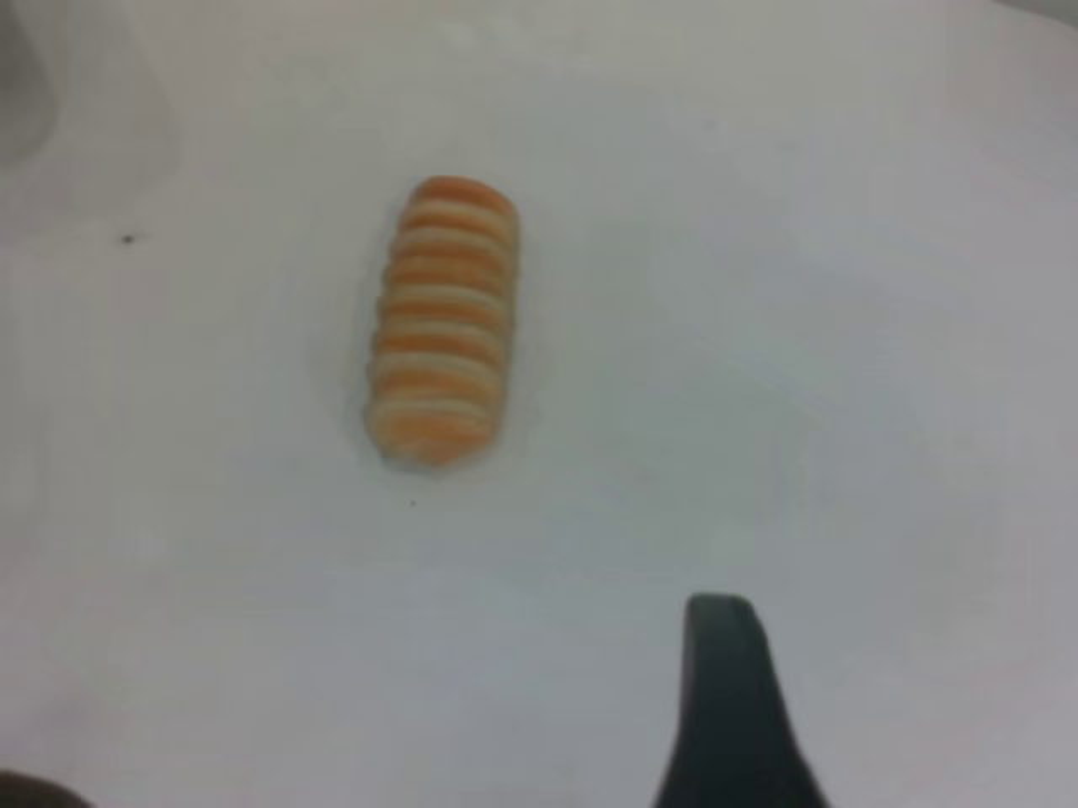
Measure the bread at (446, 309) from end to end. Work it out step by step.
True size ~ 14.2 cm
Edges: (427, 466), (463, 177)
Size in the image = sqrt((463 - 427)**2 + (466 - 177)**2) = 291 px
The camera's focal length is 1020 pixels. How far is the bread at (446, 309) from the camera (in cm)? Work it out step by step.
Depth = focal length * true size / size in the image = 1020 * 14.2 / 291 = 49.8 cm
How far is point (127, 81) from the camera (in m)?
0.53
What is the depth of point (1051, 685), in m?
0.47
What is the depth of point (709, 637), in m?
0.11
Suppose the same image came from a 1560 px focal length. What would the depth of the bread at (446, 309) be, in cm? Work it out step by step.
Depth = focal length * true size / size in the image = 1560 * 14.2 / 291 = 76.1 cm
